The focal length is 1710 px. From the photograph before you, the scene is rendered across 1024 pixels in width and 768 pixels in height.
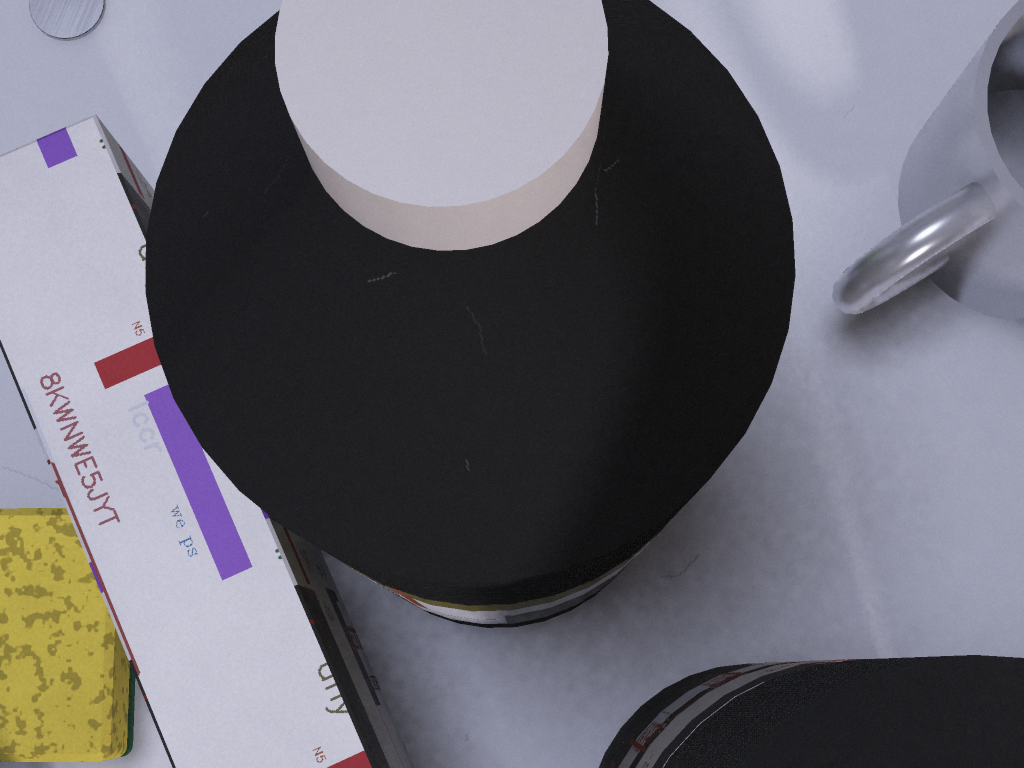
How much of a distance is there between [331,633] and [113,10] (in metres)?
0.20

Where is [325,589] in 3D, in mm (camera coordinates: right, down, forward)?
(-46, 51, 420)

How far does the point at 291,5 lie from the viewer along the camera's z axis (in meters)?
0.15

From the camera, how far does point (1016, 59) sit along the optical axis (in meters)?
0.45

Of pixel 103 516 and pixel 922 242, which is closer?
pixel 103 516

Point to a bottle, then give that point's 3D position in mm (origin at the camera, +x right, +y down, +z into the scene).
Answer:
(471,287), at (-4, -10, 177)

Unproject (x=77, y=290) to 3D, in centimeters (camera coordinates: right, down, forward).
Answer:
(-9.5, -2.0, 37.3)

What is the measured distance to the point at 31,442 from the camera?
18.18 inches

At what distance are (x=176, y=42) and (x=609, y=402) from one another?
0.32 m

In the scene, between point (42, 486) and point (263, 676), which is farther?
point (42, 486)

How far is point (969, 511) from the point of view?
457 millimetres

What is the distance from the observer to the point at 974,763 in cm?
19.7

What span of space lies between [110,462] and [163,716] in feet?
0.18

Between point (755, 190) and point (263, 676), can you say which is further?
point (263, 676)

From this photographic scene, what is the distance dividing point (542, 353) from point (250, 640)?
0.627 feet

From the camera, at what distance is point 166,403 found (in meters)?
0.37

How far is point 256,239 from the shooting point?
0.631ft

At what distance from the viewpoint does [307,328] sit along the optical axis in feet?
0.63
